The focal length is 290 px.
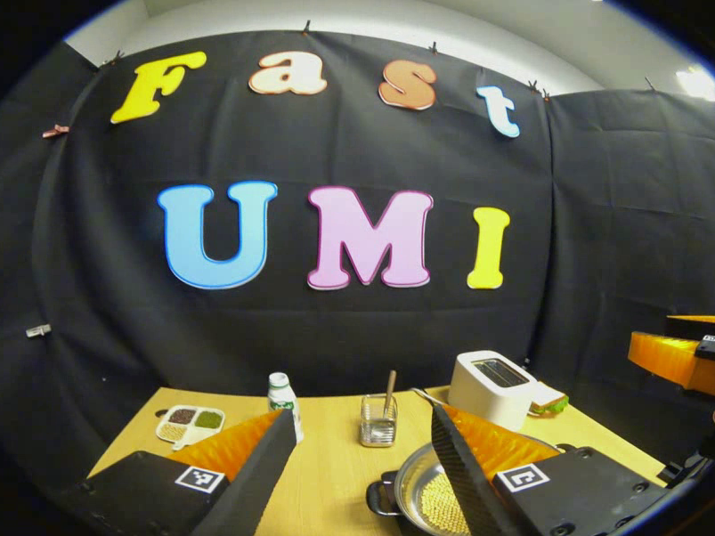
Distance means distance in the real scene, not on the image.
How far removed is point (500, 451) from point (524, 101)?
1.400 meters

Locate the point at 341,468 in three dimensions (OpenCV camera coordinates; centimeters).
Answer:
(-3.2, 43.9, 42.2)

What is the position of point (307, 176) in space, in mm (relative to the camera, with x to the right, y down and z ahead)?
(-141, -295, 763)

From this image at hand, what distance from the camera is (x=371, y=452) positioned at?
1.554 ft

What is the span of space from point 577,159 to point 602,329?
0.787 meters

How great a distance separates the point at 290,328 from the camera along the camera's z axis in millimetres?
791

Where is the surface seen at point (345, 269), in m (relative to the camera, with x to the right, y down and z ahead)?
(-0.033, 0.004, 0.811)

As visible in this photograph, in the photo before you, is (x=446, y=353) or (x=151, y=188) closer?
(x=151, y=188)

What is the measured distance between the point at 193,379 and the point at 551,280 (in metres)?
1.341

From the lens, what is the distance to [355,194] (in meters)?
0.798

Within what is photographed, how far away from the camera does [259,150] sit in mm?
723

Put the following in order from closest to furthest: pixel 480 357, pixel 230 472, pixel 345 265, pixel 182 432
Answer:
pixel 230 472
pixel 182 432
pixel 480 357
pixel 345 265

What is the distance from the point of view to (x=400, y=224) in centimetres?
82.9

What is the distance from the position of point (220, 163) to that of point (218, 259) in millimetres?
315

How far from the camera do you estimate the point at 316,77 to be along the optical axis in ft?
2.397

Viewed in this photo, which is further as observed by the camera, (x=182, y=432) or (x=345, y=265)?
(x=345, y=265)

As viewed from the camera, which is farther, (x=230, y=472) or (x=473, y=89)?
(x=473, y=89)

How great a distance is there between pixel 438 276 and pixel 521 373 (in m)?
0.440

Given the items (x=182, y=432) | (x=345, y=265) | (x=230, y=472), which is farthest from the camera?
(x=345, y=265)

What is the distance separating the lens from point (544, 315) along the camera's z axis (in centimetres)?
96.5

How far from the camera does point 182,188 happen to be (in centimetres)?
66.7

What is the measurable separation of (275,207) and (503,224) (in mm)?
755

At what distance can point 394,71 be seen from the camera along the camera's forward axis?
2.564ft
